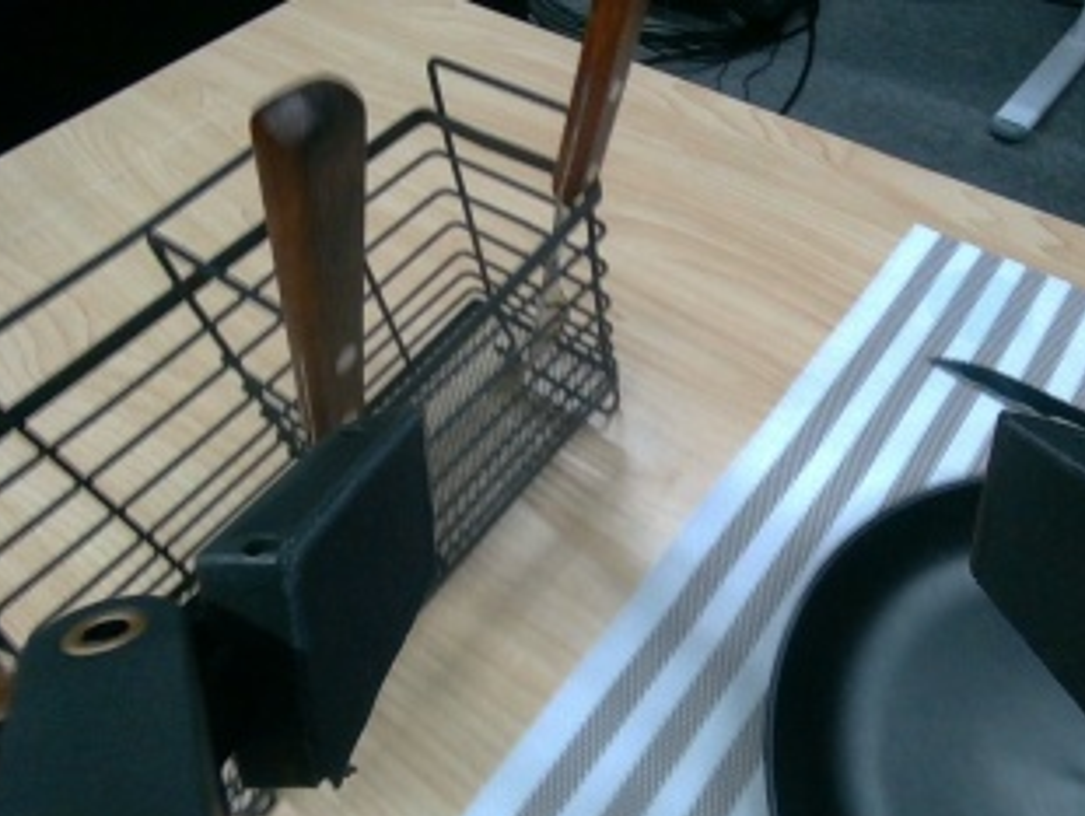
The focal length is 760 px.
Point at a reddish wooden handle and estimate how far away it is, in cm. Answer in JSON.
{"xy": [306, 127], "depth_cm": 10.8}
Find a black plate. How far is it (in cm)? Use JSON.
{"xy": [932, 744], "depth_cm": 25.1}
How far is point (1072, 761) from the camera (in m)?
0.246
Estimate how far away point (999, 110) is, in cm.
138.7
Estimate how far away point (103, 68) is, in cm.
120.4
